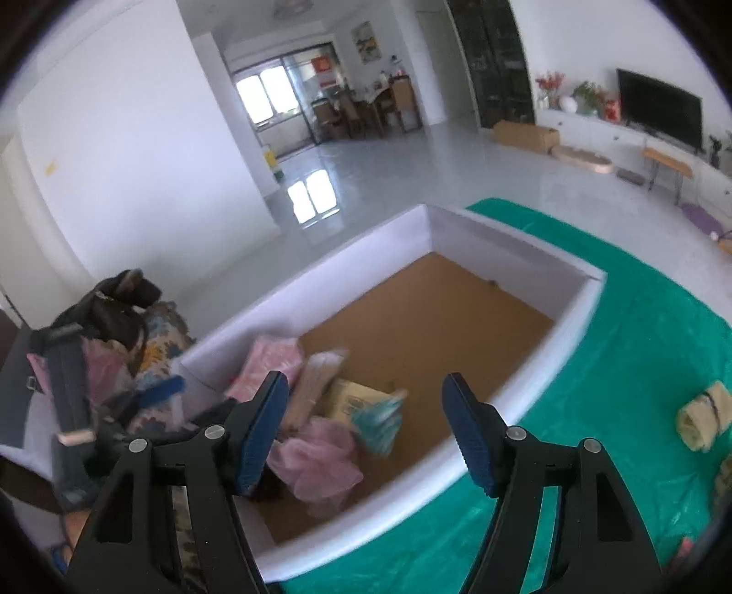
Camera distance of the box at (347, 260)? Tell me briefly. Along the camera's viewing axis, the box at (347, 260) is 0.42 m out.
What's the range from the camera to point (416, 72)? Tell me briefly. Along the camera's viewing axis, point (416, 72) is 2.92 m out.
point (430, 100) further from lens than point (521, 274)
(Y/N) Y.
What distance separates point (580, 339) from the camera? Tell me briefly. Relative to the camera, point (580, 339) sits at a depth of 0.29 m.
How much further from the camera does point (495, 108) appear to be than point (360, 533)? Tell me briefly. Point (495, 108) sits deeper in the scene than point (360, 533), by 2.22 m.
